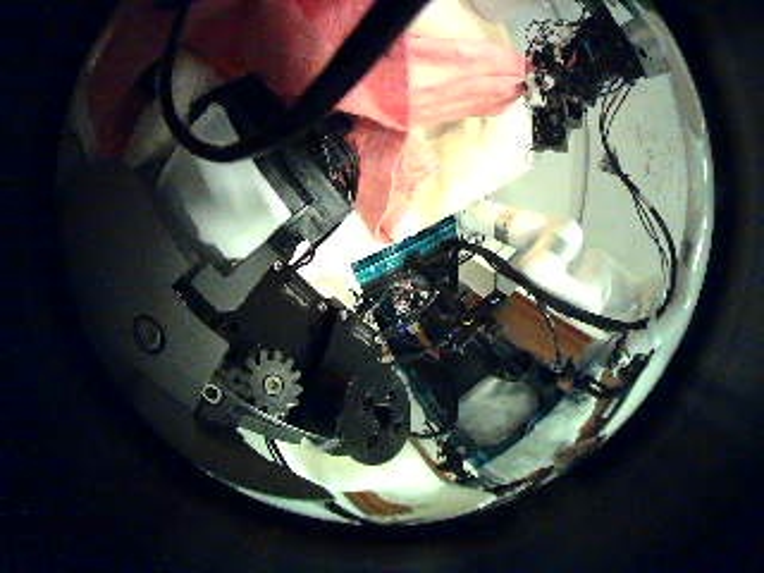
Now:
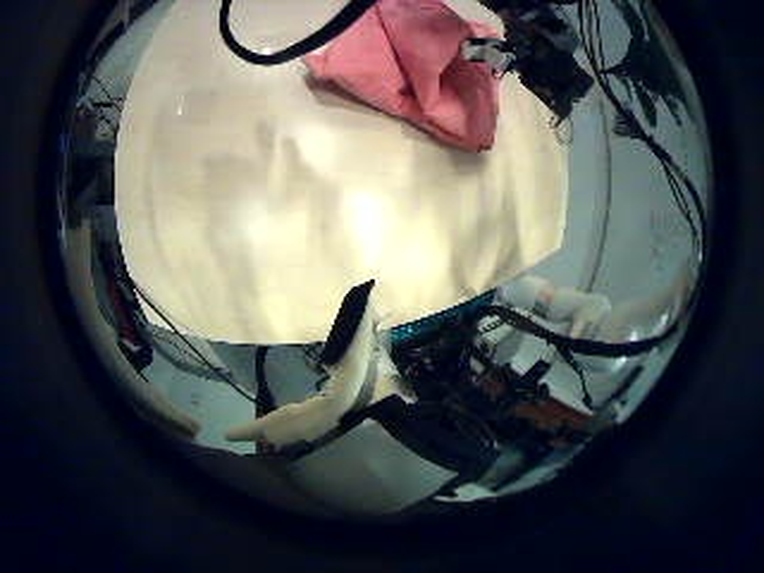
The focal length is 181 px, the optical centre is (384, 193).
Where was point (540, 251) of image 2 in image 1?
[504, 176]
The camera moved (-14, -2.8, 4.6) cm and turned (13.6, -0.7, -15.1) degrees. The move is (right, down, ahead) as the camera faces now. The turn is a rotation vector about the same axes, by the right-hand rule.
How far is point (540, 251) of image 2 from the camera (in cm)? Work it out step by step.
Match in image 1: (504, 176)
Lens distortion: too large to triangulate
Depth ≈ 43.6 cm
